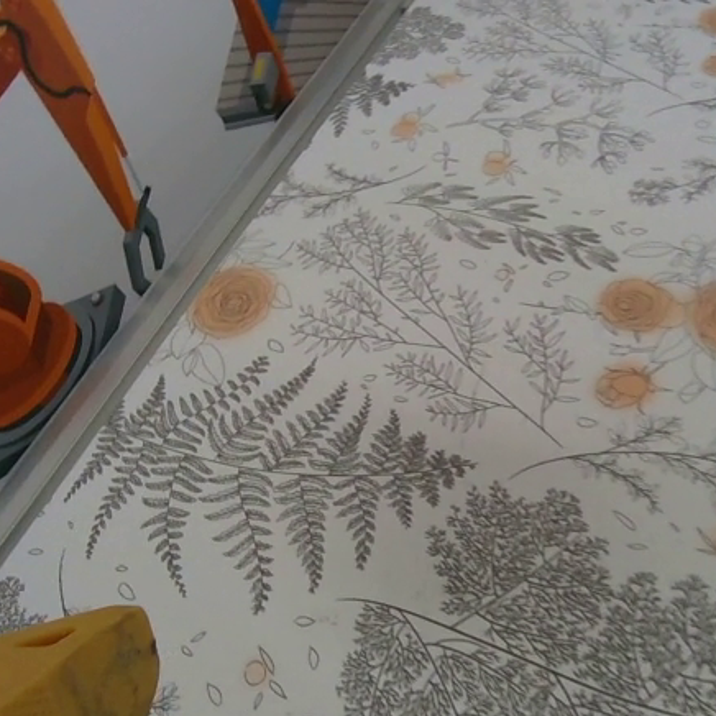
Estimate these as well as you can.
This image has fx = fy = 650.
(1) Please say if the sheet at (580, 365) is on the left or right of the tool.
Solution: right
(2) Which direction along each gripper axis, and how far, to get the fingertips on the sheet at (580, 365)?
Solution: 1.9 in right, 1.1 in down, 6.5 in forward
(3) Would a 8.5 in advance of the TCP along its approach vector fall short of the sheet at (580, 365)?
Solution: No
